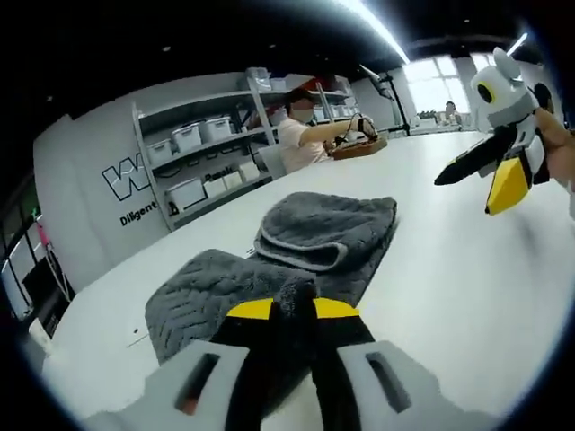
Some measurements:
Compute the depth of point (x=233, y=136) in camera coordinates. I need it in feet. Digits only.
6.3
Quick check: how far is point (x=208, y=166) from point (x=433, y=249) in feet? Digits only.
8.8
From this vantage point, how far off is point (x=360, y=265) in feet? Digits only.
0.6
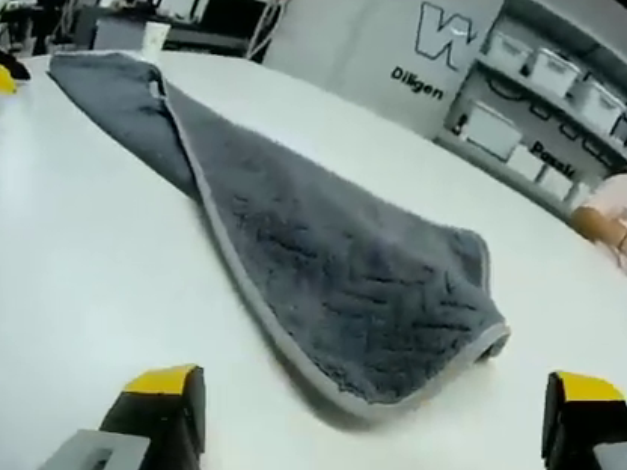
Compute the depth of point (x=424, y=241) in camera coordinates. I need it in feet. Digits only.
0.9
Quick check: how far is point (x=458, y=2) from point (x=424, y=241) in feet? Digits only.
8.7
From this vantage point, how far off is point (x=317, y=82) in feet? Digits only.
8.2
